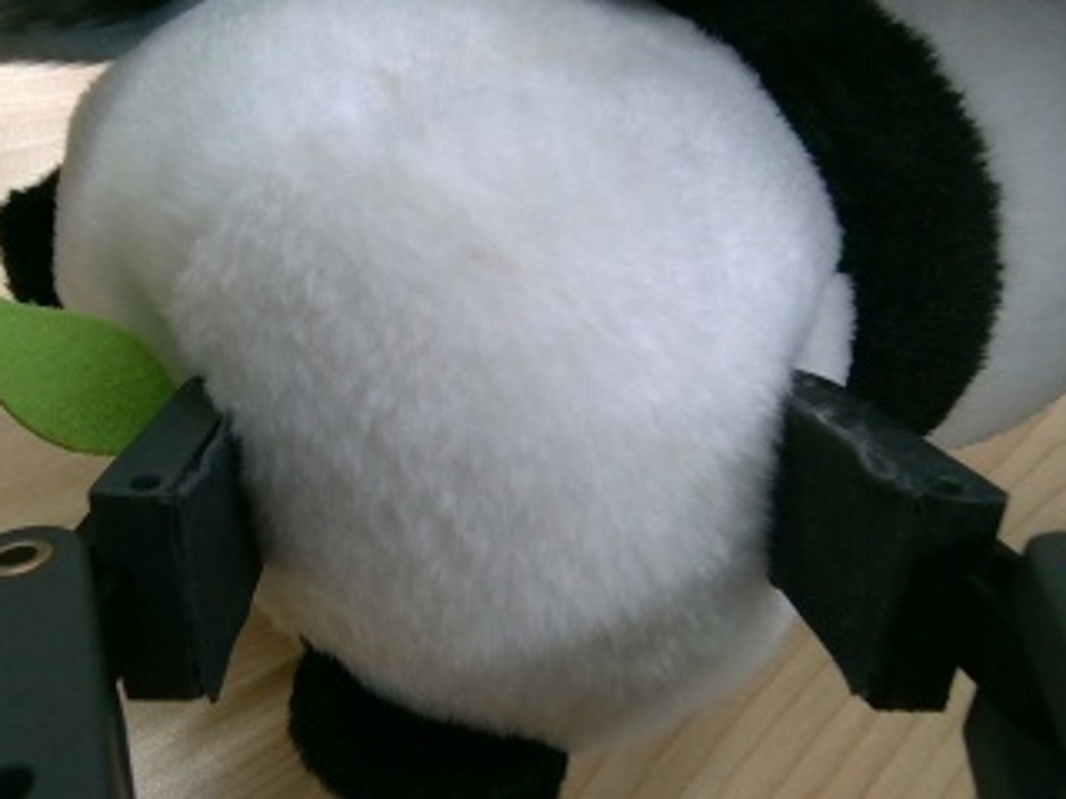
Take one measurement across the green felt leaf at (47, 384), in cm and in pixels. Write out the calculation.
Actual size ~ 1.3 cm
Edges: (33, 429), (69, 315)
Size in the image = sqrt((69 - 33)**2 + (429 - 315)**2) = 120 px
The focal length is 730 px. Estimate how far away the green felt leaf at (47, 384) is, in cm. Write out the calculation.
Distance from the camera = focal length * actual size / size in the image = 730 * 1.3 / 120 = 7.9 cm
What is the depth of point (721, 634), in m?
0.090
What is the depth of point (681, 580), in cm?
9.0
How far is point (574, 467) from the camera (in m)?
0.085
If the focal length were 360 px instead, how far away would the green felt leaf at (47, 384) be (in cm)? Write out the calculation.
Distance from the camera = focal length * actual size / size in the image = 360 * 1.3 / 120 = 3.9 cm
